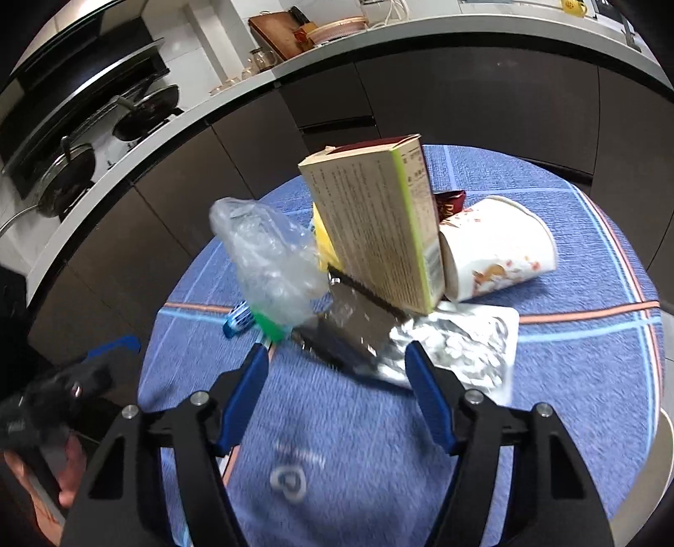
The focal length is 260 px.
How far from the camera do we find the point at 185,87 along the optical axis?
0.882 meters

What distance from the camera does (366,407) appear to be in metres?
0.147

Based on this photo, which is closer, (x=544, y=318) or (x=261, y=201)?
(x=544, y=318)

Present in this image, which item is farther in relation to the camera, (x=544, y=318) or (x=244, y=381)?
(x=544, y=318)

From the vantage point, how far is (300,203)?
0.341 m

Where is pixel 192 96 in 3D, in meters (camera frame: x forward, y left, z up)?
(0.932, 0.750, 0.953)

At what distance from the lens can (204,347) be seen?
22.8 cm

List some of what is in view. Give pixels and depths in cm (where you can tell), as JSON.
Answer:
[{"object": "cardboard box", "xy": [375, 226], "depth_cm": 13.6}, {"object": "round table", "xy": [589, 358]}, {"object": "clear plastic bag", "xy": [268, 256]}, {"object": "shiny foil wrapper", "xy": [455, 340], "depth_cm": 14.1}, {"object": "paper cup", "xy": [501, 248], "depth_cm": 13.5}]

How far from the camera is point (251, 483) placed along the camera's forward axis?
12.9 cm

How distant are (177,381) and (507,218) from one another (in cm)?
31.5

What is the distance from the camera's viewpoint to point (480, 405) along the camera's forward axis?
0.068m

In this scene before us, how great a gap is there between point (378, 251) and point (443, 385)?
0.089 m

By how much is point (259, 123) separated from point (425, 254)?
0.897 metres

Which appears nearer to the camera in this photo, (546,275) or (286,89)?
(546,275)

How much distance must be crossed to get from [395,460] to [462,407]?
7.8 centimetres

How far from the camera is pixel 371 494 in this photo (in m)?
0.108

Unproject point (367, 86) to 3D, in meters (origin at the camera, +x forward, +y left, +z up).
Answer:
(0.606, -0.090, 0.573)

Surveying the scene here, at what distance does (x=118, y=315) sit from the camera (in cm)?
56.6
